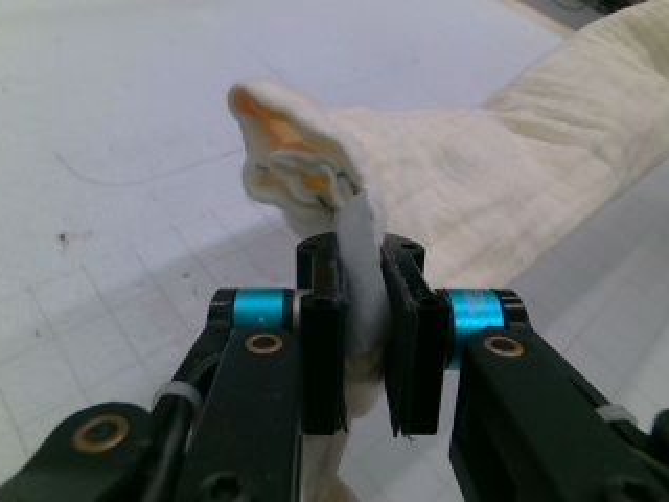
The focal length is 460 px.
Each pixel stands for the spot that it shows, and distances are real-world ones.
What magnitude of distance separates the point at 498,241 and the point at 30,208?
0.609 ft

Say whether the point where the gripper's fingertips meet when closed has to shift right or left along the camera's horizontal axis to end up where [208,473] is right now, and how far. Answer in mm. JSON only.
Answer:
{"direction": "left", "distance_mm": 17}

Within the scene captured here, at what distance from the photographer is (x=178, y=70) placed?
0.277 m

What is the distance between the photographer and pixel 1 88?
228 mm

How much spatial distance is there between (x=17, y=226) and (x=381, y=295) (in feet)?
0.538

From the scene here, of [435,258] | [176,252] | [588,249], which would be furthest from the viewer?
[588,249]

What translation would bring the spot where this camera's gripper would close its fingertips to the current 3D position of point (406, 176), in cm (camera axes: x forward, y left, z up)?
(2.3, -1.8, 3.0)

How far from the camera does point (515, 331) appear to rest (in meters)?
0.078

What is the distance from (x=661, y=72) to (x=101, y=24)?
1.088 feet

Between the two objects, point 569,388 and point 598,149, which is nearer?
point 569,388

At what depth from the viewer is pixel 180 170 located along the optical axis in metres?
0.220

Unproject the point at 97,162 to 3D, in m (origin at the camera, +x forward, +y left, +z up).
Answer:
(0.211, 0.114, 0.043)

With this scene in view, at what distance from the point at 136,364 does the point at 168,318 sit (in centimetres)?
2.1

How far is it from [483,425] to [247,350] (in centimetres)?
3.7

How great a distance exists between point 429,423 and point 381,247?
3.7 centimetres

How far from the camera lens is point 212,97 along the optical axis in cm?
26.6

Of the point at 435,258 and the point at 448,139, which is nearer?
the point at 435,258

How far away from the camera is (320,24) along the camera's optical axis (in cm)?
36.6

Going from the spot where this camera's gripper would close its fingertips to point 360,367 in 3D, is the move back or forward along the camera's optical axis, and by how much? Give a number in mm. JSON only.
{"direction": "back", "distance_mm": 22}

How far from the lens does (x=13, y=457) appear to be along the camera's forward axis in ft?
0.420

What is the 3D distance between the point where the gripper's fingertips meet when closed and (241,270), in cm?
8.8

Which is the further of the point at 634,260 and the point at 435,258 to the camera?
the point at 634,260

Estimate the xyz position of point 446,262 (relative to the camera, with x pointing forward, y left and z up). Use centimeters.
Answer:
(13.1, -3.2, -0.3)

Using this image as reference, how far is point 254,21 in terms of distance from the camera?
342 millimetres

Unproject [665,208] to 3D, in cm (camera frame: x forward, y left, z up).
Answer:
(30.2, -21.4, 2.8)

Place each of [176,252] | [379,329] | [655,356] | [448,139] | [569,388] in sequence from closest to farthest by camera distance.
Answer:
1. [569,388]
2. [379,329]
3. [448,139]
4. [176,252]
5. [655,356]

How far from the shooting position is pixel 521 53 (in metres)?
0.421
